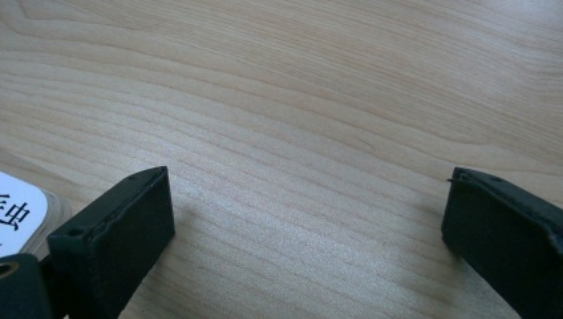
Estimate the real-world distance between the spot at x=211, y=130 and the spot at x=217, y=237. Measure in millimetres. I'd say 42 mm.
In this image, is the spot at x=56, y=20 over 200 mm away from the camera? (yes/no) no
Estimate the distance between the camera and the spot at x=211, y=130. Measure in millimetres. 114 mm.
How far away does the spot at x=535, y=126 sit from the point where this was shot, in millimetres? The camera is 114 mm from the spot at x=535, y=126.
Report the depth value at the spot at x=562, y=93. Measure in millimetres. About 121 mm.
